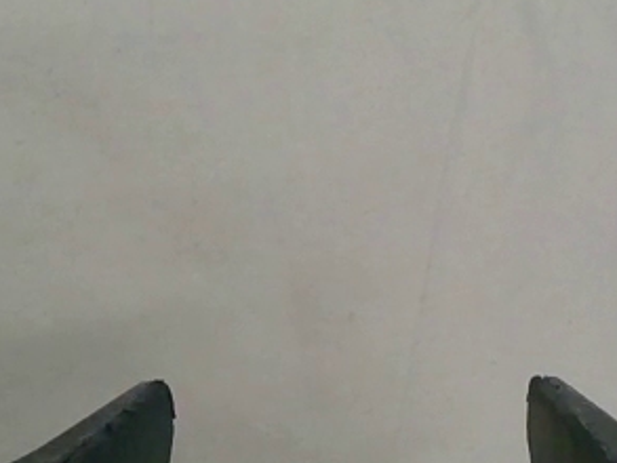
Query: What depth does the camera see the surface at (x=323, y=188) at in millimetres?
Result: Roughly 269 millimetres
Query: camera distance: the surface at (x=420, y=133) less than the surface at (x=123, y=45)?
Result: No
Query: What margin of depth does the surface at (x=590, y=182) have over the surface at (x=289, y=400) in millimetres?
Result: Roughly 90 millimetres
